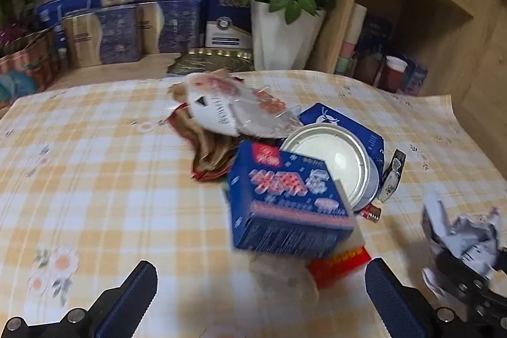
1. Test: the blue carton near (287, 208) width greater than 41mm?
yes
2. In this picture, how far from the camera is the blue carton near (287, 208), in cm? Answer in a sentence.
The blue carton near (287, 208) lies at roughly 17.1cm from the camera.
